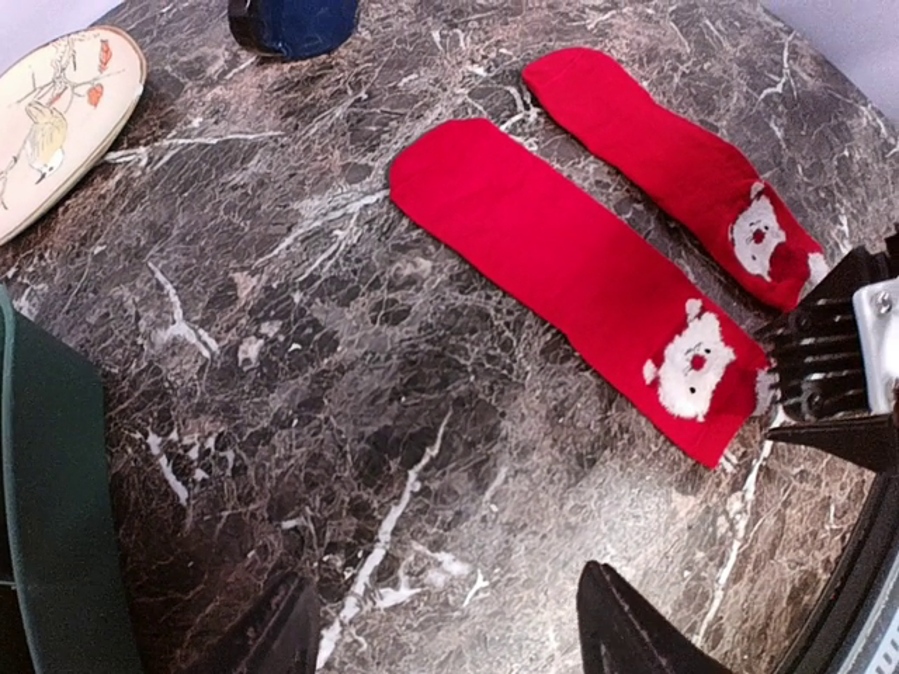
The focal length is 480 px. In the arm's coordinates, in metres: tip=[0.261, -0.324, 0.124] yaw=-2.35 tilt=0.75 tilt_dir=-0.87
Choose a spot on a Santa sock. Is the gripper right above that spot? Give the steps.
Santa sock: at (488, 197)
Where the gripper would land: (425, 541)
Gap right in the image ≈ 0.034 m
Gap up in the image ≈ 0.170 m
Image right, in the arm's axes = (cos(yaw), sin(yaw)) = (cos(-2.35), sin(-2.35)) = (-0.703, -0.711)
Image up, in the arm's axes = (-sin(yaw), cos(yaw)) = (0.711, -0.703)
Move = gap right × image right + gap up × image up = 0.034 × (-0.703, -0.711) + 0.170 × (0.711, -0.703) = (0.097, -0.144) m
Target = tip + move = (0.261, -0.324) + (0.097, -0.144) = (0.358, -0.468) m
Length of the move = √(0.097² + (-0.144)²) = 0.174 m
Lined up (within 0.02 m)? 0.174 ≥ 0.02, so no
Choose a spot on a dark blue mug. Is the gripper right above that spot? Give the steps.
Dark blue mug: at (291, 28)
Where the gripper would land: (425, 541)
Gap right in the image ≈ -0.084 m
Gap up in the image ≈ 0.281 m
Image right, in the arm's axes = (cos(yaw), sin(yaw)) = (cos(-2.35), sin(-2.35)) = (-0.703, -0.711)
Image up, in the arm's axes = (-sin(yaw), cos(yaw)) = (0.711, -0.703)
Move = gap right × image right + gap up × image up = -0.084 × (-0.703, -0.711) + 0.281 × (0.711, -0.703) = (0.259, -0.138) m
Target = tip + move = (0.261, -0.324) + (0.259, -0.138) = (0.520, -0.462) m
Length of the move = √(0.259² + (-0.138)²) = 0.293 m
Lined up (within 0.02 m)? 0.293 ≥ 0.02, so no
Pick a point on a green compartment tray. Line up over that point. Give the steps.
Green compartment tray: at (63, 610)
Where the gripper would land: (425, 541)
Gap right in the image ≈ -0.143 m
Gap up in the image ≈ -0.036 m
Image right, in the arm's axes = (cos(yaw), sin(yaw)) = (cos(-2.35), sin(-2.35)) = (-0.703, -0.711)
Image up, in the arm's axes = (-sin(yaw), cos(yaw)) = (0.711, -0.703)
Move = gap right × image right + gap up × image up = -0.143 × (-0.703, -0.711) + (-0.036) × (0.711, -0.703) = (0.075, 0.127) m
Target = tip + move = (0.261, -0.324) + (0.075, 0.127) = (0.336, -0.197) m
Length of the move = √(0.075² + 0.127²) = 0.147 m
Already lined up (within 0.02 m)? 0.147 ≥ 0.02, so no
